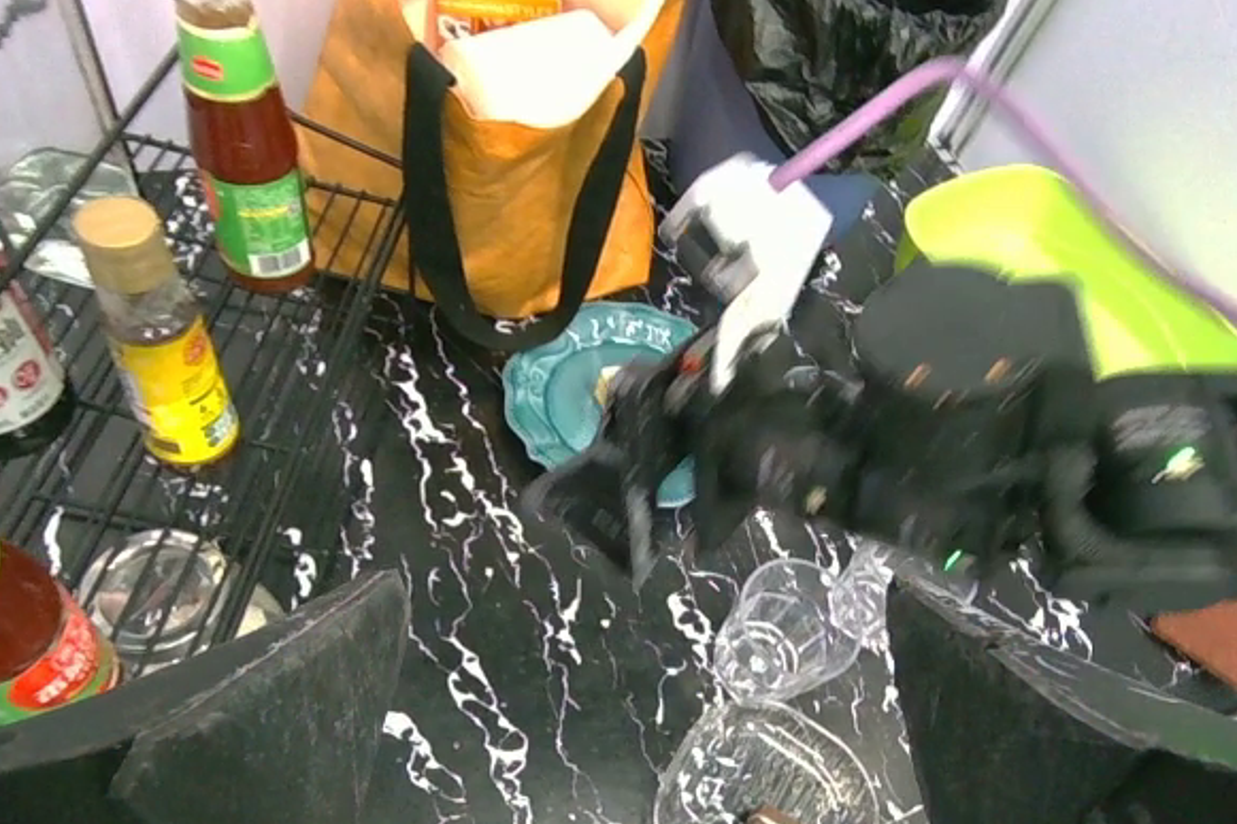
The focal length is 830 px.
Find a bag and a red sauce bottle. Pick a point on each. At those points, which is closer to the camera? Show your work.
Bag: at (529, 216), depth: about 60.3 cm
Red sauce bottle: at (245, 147), depth: about 41.6 cm
Compare the depths: 41.6 < 60.3
Closer: red sauce bottle
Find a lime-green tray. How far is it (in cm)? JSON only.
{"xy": [1016, 218], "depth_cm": 92.7}
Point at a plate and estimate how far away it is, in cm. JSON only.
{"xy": [552, 409], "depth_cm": 67.0}
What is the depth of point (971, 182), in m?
0.874
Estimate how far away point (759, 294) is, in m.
0.307
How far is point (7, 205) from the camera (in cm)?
43.1
